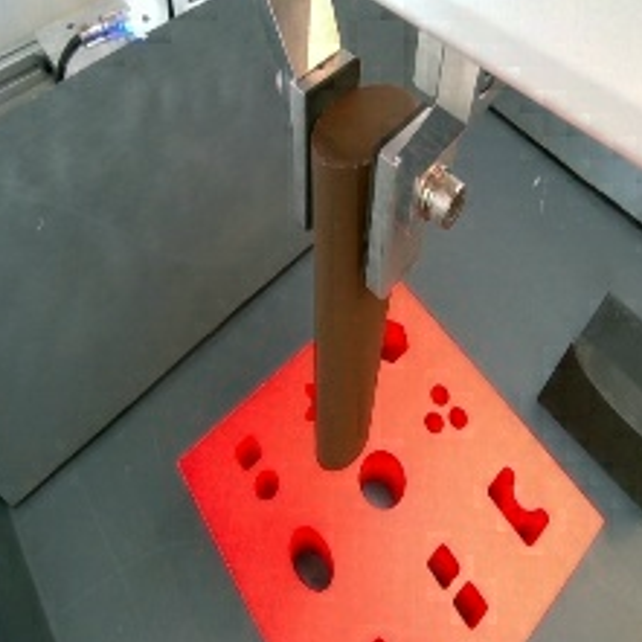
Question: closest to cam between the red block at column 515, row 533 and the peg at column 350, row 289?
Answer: the peg

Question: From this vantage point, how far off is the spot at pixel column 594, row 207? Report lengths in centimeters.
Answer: 53.2 cm

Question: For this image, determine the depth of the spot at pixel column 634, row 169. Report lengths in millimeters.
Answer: 510 mm

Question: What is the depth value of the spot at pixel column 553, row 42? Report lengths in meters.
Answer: 0.068 m

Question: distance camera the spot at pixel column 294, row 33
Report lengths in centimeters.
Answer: 12.0 cm

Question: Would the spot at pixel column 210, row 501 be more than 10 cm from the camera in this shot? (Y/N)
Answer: Y

